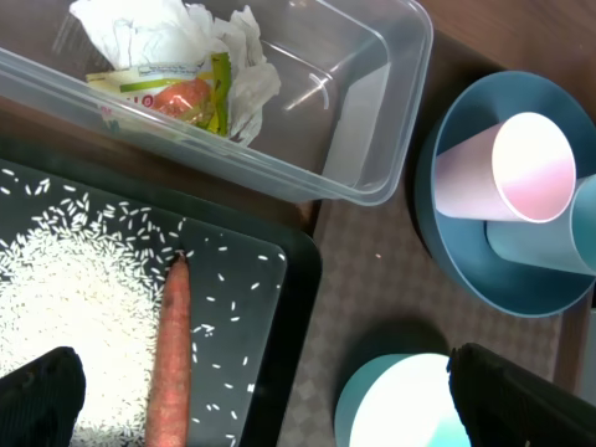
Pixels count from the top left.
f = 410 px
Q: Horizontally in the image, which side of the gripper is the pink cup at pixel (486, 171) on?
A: right
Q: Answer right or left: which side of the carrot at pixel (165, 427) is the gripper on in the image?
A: right
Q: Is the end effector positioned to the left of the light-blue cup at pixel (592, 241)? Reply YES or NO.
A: YES
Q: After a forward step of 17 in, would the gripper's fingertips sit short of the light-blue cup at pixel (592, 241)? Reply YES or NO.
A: NO
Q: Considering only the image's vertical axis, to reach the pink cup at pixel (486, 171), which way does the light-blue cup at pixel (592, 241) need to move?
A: up
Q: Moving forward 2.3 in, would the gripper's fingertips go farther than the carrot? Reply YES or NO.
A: NO
